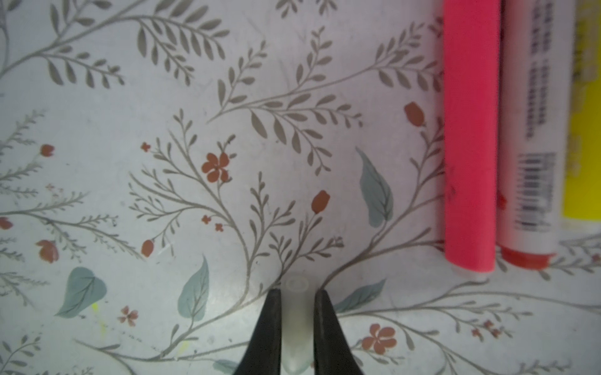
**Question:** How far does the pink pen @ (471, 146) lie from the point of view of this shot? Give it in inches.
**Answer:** 2.9in

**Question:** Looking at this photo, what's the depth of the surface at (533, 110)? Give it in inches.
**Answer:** 2.7in

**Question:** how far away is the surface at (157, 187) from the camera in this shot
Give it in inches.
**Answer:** 3.7in

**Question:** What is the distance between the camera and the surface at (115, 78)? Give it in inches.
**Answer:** 3.5in

